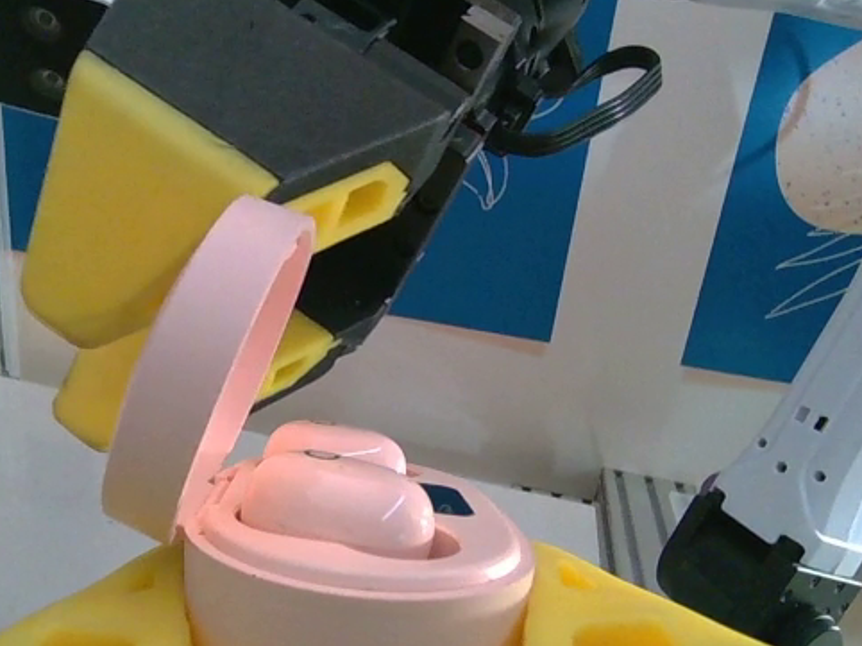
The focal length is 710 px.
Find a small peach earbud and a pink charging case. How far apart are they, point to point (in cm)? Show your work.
Small peach earbud: pixel (326, 496), depth ≈ 7.3 cm
Pink charging case: pixel (335, 639), depth ≈ 6.3 cm
Difference in the image plane ≈ 1.1 cm
Depth difference = 7.3 − 6.3 = 1.0 cm
Straight-line distance = √(difference in the image plane² + depth difference²) = √(1.1² + 1.0²) = 1.5 cm
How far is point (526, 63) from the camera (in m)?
0.185
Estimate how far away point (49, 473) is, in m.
0.627
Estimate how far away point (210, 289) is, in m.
0.073
